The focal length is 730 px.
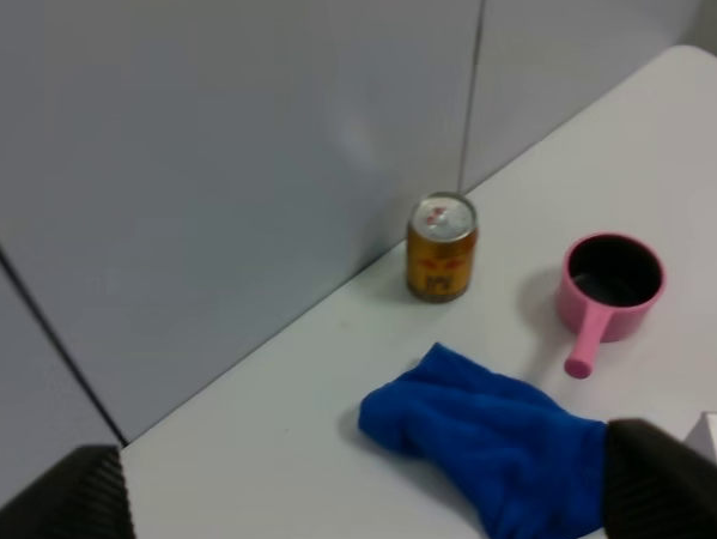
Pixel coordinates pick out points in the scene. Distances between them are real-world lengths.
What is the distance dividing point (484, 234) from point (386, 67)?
0.24 meters

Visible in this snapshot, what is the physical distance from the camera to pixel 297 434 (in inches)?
22.80

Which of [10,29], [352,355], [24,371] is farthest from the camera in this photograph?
[352,355]

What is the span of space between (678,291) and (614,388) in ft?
0.42

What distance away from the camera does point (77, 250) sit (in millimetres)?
423

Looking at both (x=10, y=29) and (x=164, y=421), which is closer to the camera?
(x=10, y=29)

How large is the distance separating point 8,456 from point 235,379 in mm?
181

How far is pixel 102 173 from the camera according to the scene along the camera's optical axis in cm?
40.3

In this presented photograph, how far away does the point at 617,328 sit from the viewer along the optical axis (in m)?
0.61

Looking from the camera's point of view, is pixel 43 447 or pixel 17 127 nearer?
pixel 17 127

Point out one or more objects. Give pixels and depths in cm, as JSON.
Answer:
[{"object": "cloth", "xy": [493, 449], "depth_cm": 53.0}]

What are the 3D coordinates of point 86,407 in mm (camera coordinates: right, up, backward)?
(-192, -98, -516)

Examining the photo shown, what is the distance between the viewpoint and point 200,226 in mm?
484

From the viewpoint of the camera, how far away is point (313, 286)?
63.6 cm

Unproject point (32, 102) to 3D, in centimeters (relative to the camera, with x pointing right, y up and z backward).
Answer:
(-15.6, 8.0, -35.1)

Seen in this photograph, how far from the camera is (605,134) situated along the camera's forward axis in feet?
2.65

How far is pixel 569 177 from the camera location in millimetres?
766

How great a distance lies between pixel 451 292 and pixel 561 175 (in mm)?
210
